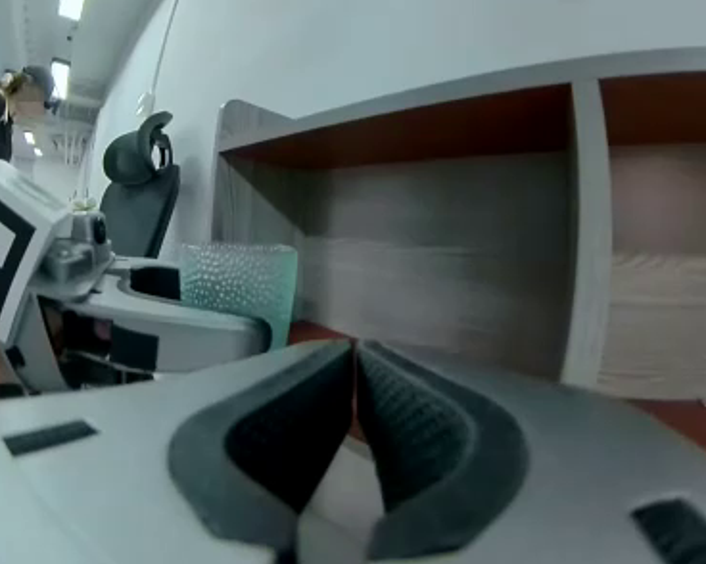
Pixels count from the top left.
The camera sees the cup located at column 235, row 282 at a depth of 163 mm.
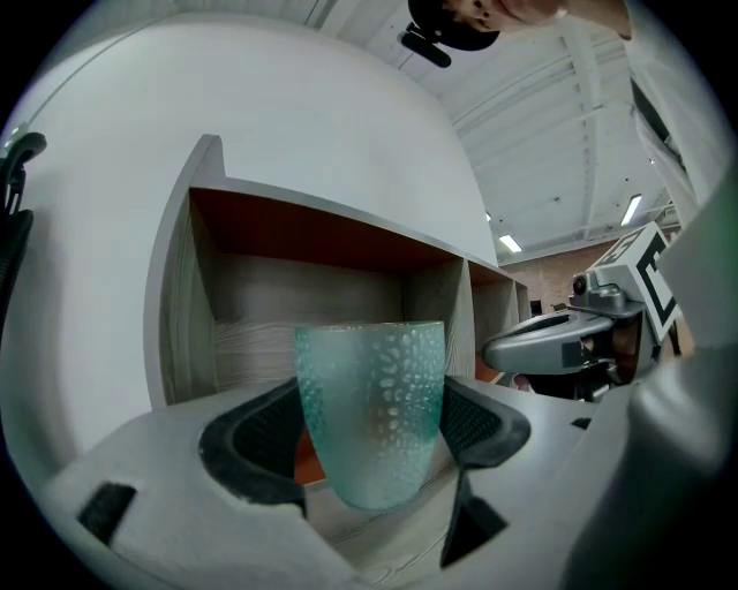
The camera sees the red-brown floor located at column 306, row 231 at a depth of 147 mm.
